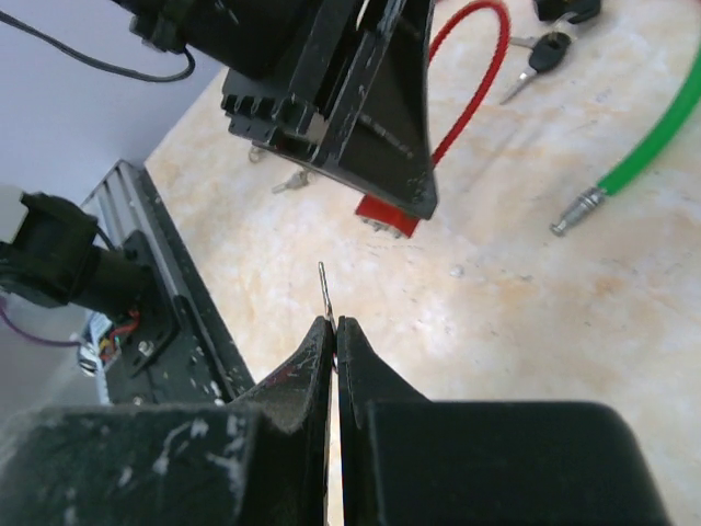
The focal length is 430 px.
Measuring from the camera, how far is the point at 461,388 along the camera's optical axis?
0.804 feet

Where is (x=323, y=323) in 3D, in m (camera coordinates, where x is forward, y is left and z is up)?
(0.132, 0.008, -0.018)

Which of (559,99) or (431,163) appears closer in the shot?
(431,163)

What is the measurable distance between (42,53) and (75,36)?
0.153 ft

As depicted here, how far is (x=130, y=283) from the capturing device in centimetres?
44.2

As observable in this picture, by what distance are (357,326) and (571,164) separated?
205mm

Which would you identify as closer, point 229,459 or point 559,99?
point 229,459

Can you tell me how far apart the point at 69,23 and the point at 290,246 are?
0.47 m

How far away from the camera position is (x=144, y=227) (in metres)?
0.54

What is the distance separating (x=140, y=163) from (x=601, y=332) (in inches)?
27.69

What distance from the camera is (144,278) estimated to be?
0.46m

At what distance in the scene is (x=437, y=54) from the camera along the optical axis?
374mm

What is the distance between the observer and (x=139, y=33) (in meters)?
0.14

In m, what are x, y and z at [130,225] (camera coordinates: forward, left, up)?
(0.562, 0.289, 0.055)

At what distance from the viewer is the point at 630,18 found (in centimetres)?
28.5

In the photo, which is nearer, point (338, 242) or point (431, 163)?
point (431, 163)

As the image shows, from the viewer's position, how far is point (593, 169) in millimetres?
256
